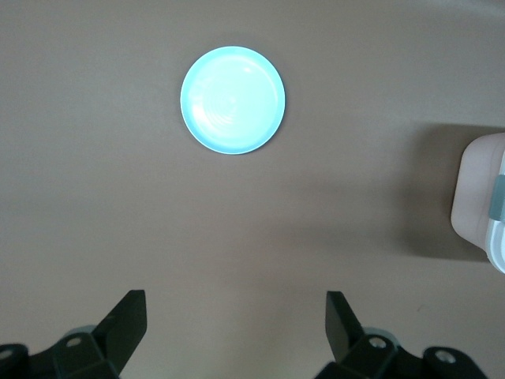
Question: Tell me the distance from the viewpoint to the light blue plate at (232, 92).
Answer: Around 54.9 cm

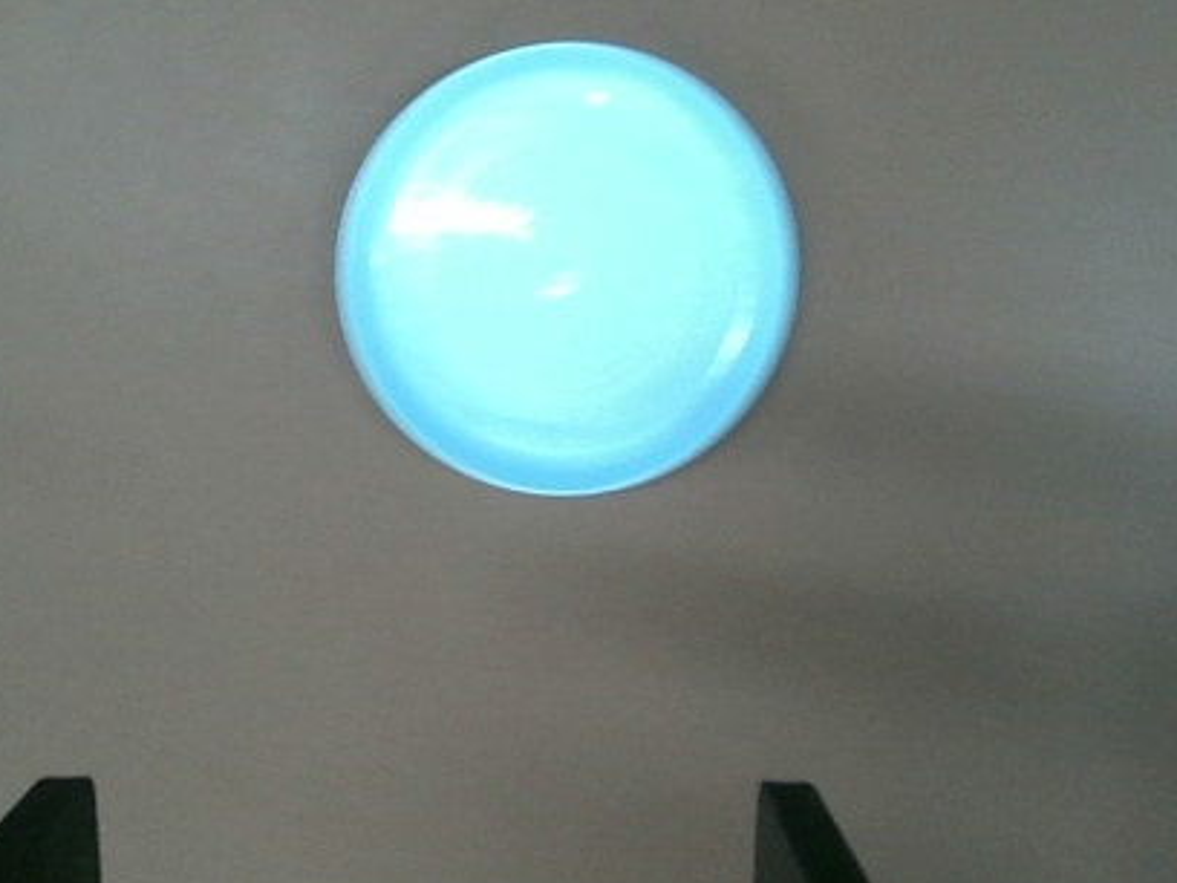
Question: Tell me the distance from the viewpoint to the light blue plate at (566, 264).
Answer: Around 47.4 cm

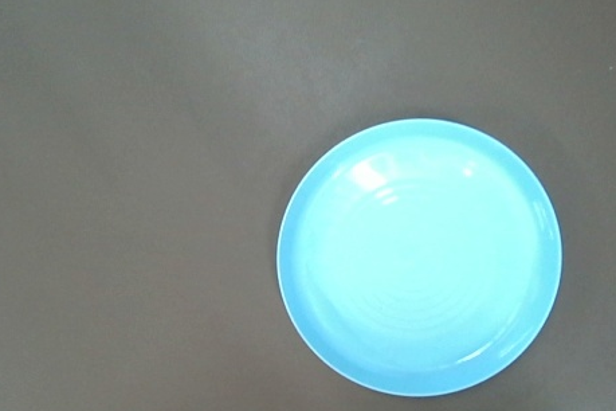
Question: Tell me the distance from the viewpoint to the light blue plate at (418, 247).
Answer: Around 36.0 cm

